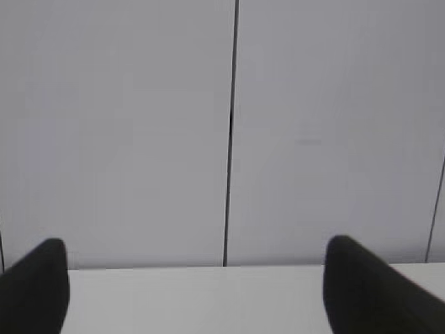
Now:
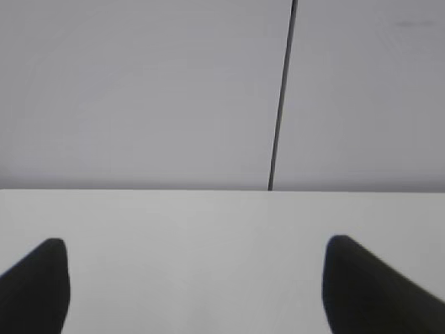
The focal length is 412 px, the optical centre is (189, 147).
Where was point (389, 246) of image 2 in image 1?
hidden
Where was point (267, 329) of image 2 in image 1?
out of view
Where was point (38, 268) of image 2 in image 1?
on the gripper
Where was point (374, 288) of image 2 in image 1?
on the gripper
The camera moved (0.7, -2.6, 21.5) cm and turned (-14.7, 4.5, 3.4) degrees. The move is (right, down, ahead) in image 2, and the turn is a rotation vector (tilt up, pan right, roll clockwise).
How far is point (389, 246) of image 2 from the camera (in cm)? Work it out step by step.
Same point in image 1: hidden, so can't triangulate
Depth by eye ≈ 48.3 cm
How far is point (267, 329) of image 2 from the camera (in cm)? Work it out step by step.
Same point in image 1: out of view, so can't triangulate
Depth by eye ≈ 38.3 cm
